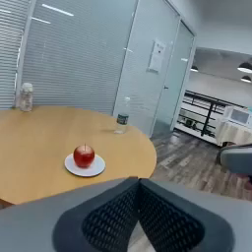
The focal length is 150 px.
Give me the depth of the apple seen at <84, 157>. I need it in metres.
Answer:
Maybe 0.516 metres.
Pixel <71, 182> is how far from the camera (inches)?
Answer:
Approximately 18.1 inches.
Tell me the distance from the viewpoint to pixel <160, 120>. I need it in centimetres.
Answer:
The camera is 295.3 centimetres from pixel <160, 120>.
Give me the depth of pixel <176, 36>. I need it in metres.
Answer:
2.259 metres or so.
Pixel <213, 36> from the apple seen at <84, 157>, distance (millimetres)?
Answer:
My estimate is 3659 millimetres.
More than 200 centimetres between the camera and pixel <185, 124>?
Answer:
Yes.
